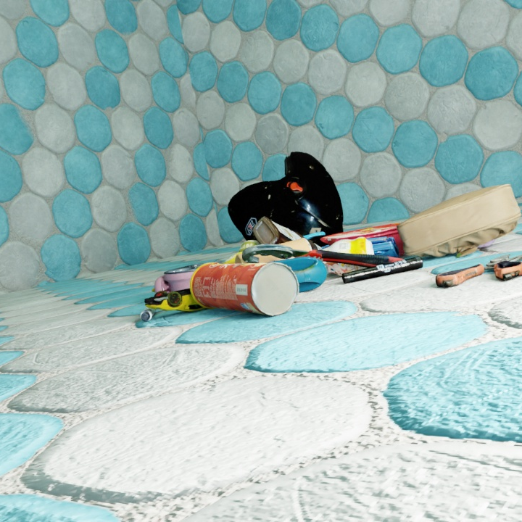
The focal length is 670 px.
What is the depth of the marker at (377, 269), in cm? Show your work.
Opposite edges: (342, 279), (422, 261)
True size across the line of sight: about 13.0 cm
Size in the image = sqrt((422 - 342)^2 + (279 - 261)^2) = 82 px
Depth = focal length * true size / size in the image = 670 * 13.0 / 82 = 106.2 cm
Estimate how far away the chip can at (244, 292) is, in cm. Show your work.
Opposite edges: (190, 289), (298, 289)
True size across the line of sight: about 15.2 cm
Size in the image = 298 - 190 = 108 px
Depth = focal length * true size / size in the image = 670 * 15.2 / 108 = 94.3 cm
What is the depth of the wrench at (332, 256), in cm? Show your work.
Opposite edges: (242, 253), (402, 259)
True size across the line of sight: about 26.1 cm
Size in the image = sqrt((402 - 242)^2 + (259 - 253)^2) = 160 px
Depth = focal length * true size / size in the image = 670 * 26.1 / 160 = 109.3 cm
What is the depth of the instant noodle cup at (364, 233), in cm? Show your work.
Opposite edges: (319, 239), (401, 239)
True size across the line of sight: about 16.6 cm
Size in the image = 401 - 319 = 82 px
Depth = focal length * true size / size in the image = 670 * 16.6 / 82 = 135.6 cm
